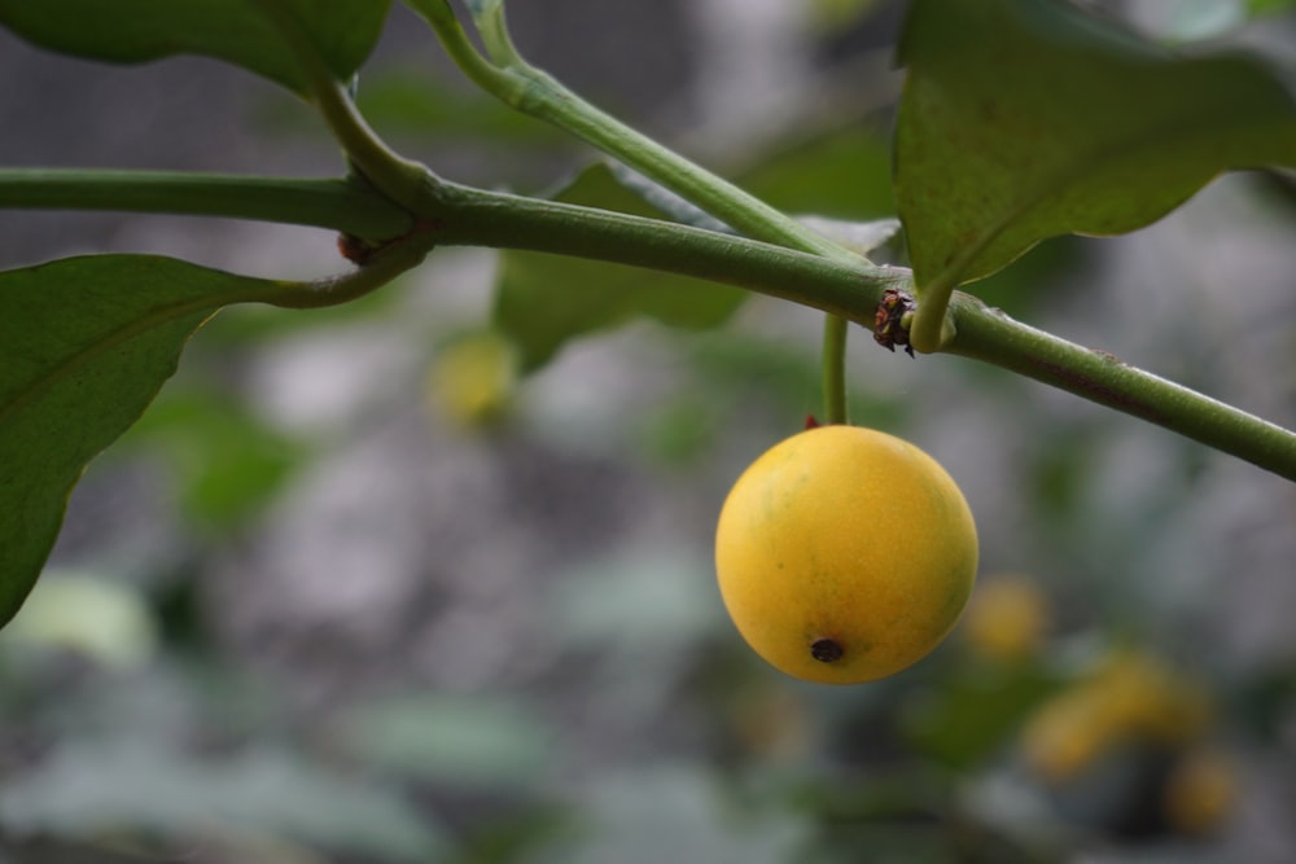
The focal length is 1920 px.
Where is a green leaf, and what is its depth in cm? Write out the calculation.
Position in the image: (595, 286)
Edges: (497, 297), (743, 292)
Span in the image = √((743 − 497)² + (297 − 292)²) = 246 px
True span ≈ 1.2 cm
Depth = focal length × true span / span in the image = 1920 × 1.2 / 246 = 9.4 cm
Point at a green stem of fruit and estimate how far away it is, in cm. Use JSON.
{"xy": [835, 369], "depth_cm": 7.5}
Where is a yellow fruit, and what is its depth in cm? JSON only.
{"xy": [845, 553], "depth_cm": 6.8}
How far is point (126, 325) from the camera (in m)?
0.07
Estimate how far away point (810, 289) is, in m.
0.07
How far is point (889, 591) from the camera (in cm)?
6.8
